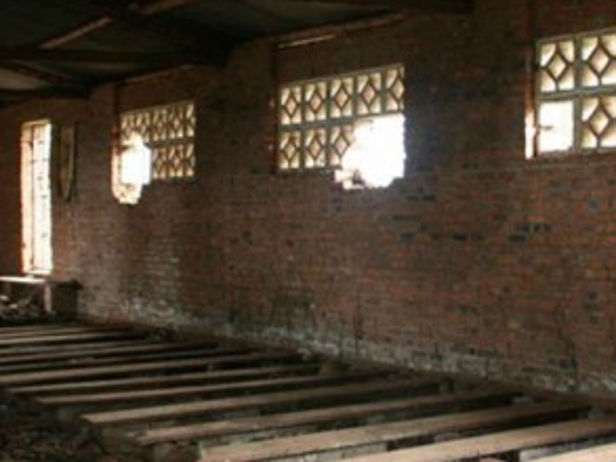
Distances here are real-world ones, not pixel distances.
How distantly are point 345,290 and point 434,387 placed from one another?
1.60 meters

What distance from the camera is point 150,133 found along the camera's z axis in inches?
500

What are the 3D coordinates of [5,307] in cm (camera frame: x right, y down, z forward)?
(-397, 101, 1526)

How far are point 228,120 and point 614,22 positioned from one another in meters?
4.70

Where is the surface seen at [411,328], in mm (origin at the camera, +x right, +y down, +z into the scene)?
(765, 726, 8623)

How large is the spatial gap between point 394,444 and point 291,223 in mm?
4056

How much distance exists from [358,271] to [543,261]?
199 centimetres

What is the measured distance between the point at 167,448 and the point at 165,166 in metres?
6.48

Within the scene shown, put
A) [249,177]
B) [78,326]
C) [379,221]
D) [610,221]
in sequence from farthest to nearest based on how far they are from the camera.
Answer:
[78,326], [249,177], [379,221], [610,221]

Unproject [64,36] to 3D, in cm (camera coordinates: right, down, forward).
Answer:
(-244, -194, 1176)

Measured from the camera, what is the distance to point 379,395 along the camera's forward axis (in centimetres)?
781

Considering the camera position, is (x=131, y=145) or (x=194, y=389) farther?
(x=131, y=145)

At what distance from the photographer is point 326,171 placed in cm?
957

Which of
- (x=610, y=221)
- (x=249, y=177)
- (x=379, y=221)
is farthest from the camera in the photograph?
(x=249, y=177)

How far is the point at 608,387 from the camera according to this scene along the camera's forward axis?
7.13 metres

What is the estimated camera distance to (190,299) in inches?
458

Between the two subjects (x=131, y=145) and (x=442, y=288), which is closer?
(x=442, y=288)

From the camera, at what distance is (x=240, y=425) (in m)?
6.44

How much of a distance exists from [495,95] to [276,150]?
112 inches

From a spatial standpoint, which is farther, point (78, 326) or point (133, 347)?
point (78, 326)

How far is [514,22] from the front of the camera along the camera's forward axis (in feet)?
25.4

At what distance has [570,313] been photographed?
735 cm

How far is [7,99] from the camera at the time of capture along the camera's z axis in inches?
612
